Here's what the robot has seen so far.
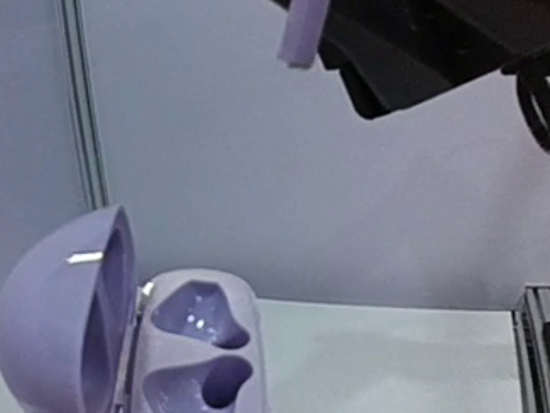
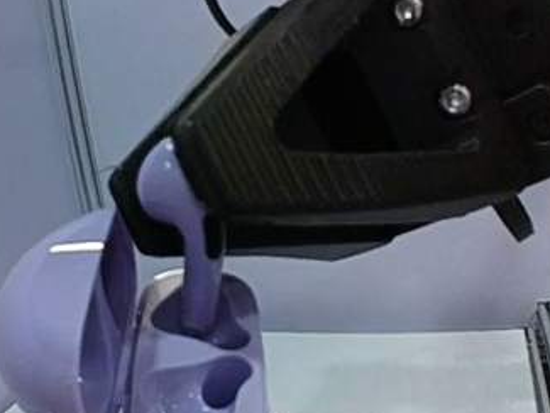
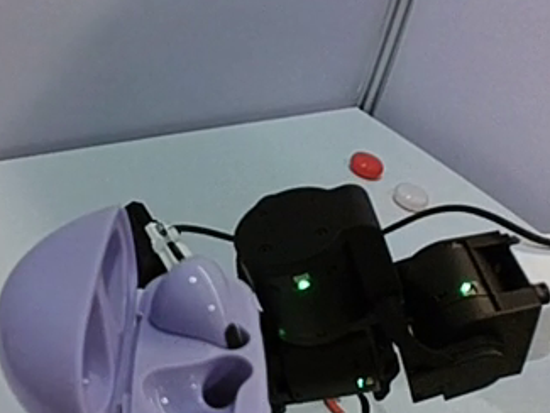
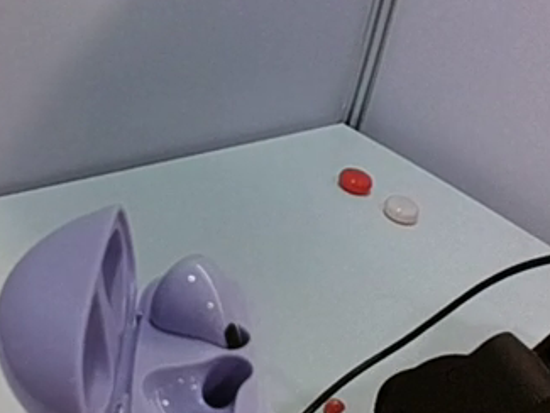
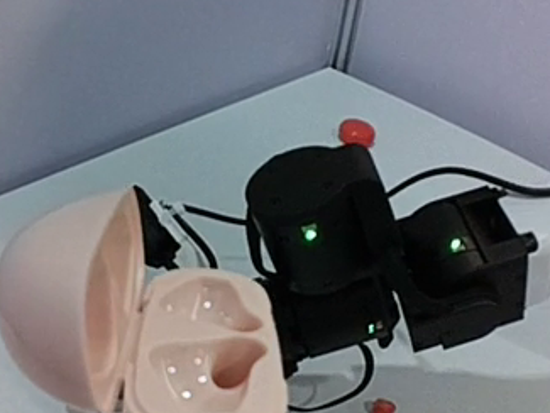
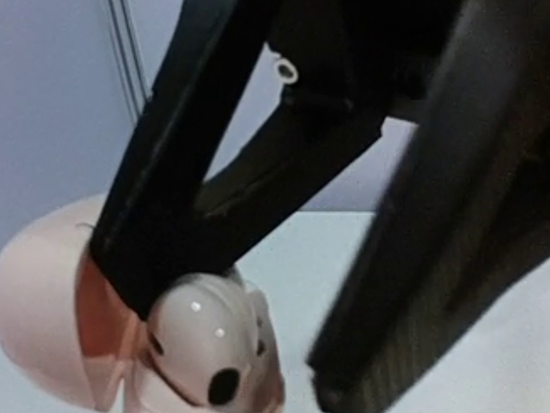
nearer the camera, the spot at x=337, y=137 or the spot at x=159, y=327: the spot at x=159, y=327
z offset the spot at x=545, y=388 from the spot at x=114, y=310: 40.6 cm
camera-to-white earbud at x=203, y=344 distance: 6.7 cm
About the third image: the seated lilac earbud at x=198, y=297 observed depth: 8.9 cm
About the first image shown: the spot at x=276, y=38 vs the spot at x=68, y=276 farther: the spot at x=276, y=38
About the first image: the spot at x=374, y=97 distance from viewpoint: 15.2 cm
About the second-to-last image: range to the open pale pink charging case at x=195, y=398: 6.8 cm
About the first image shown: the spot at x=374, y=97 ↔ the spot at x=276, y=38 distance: 71.0 cm
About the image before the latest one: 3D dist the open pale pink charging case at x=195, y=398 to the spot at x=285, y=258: 22.8 cm
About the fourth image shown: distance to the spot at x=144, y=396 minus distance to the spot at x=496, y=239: -71.3 cm
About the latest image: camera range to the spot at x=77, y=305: 6.6 cm
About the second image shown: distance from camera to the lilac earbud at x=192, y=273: 8.8 cm
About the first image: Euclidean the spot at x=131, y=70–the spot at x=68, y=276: 89.5 cm
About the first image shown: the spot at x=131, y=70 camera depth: 91.2 cm
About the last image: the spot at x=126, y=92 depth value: 97.9 cm
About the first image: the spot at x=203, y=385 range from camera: 8.4 cm
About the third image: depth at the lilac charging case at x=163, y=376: 8.1 cm
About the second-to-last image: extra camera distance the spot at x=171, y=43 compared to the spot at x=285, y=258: 34.4 cm
